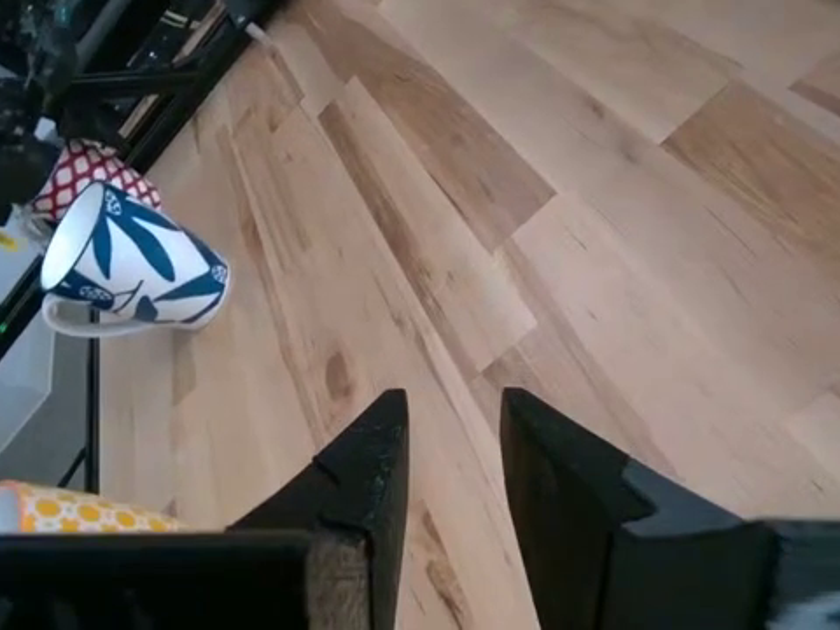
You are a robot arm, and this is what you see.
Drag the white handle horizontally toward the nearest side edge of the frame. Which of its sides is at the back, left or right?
Right
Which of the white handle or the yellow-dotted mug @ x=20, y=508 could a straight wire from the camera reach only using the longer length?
The white handle
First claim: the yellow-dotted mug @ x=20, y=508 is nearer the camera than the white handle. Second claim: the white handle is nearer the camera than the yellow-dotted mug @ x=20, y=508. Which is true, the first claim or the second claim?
The first claim
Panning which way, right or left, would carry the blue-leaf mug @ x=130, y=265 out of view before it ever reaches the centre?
Right
